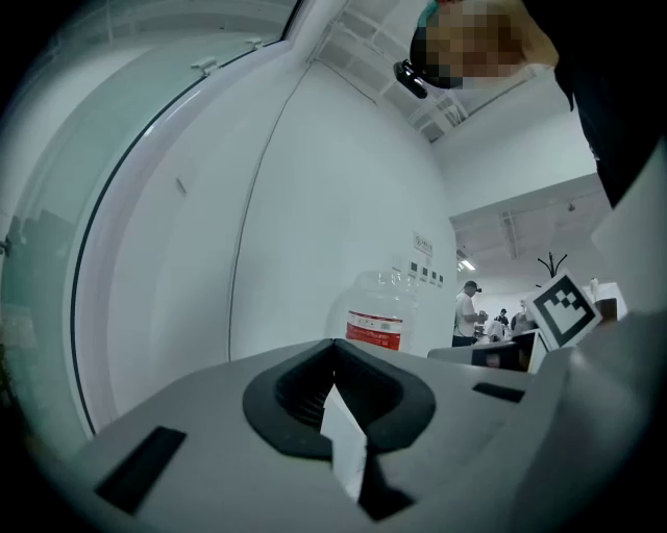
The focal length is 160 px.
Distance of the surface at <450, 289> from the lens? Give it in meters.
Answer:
1.125 m
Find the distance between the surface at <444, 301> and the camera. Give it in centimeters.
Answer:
104.7 cm
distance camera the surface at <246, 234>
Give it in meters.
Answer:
0.471 m
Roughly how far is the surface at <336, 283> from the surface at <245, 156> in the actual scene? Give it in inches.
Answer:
24.0 in
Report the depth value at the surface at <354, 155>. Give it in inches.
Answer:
29.5 in
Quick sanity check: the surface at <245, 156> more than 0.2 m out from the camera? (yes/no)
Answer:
Yes
